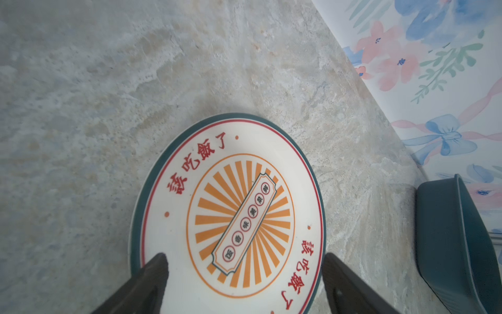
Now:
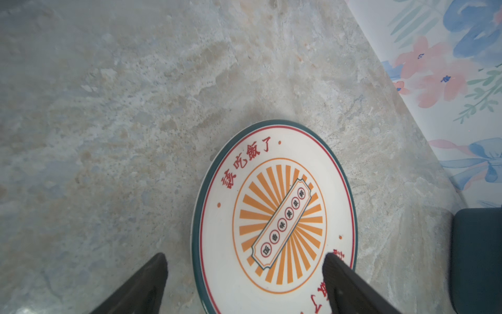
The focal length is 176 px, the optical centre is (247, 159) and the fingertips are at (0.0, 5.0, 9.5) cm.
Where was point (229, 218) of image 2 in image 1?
[182, 226]
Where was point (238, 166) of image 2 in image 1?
[188, 168]
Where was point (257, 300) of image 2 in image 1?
[221, 309]
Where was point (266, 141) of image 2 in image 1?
[220, 138]
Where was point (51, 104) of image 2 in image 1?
out of view
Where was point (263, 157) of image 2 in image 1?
[219, 155]
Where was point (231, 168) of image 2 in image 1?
[179, 171]
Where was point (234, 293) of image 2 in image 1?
[193, 308]
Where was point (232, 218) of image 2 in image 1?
[185, 226]
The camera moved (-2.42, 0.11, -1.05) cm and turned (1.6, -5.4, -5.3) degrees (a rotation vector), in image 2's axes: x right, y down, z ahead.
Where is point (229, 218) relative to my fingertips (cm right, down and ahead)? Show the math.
Match in image 1: (182, 226)
Lens distortion: small
Corrected for the turn = (182, 226) rotated by (-1.6, 5.4, 5.3) degrees = (194, 224)
Parallax in x = 194 - 229 = -35 px
Pixels from centre = 194 - 247 = -53 px
Depth = (focal length × move right - pixels from centre × move ahead) / parallax = (176 × (-2.42) - (-53) × (-1.05)) / (-35) = (-425.92 - 55.65) / (-35) = -481.57 / (-35) = 13.8 cm
Right of the camera ≈ -1.4 cm
Down from the camera ≈ 4.3 cm
From the fingertips = (right, down, depth) - fingertips = (-1.4, 4.3, 13.8) - (0.0, 5.0, 9.5) = (-1.4, -0.7, 4.3) cm
Between the fingers? no
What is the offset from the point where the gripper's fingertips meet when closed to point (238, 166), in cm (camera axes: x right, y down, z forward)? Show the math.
Match in image 1: (188, 168)
Lens distortion: small
Corrected for the turn = (188, 168) rotated by (-1.6, 5.4, 5.3) degrees = (205, 168)
Parallax in x = 205 - 238 = -33 px
Pixels from centre = 205 - 247 = -42 px
Depth = (focal length × move right - pixels from centre × move ahead) / parallax = (176 × (-2.42) - (-42) × (-1.05)) / (-33) = (-425.92 - 44.1) / (-33) = -470.02 / (-33) = 14.2 cm
Right of the camera = (x - centre x) × depth / focal length = (238 - 247) × 14.2 / 176 = -0.7 cm
Down from the camera = (y - centre y) × depth / focal length = (166 - 159) × 14.2 / 176 = 0.6 cm
From the fingertips = (right, down, depth) - fingertips = (-0.7, 0.6, 14.2) - (0.0, 5.0, 9.5) = (-0.7, -4.4, 4.7) cm
Between the fingers? no
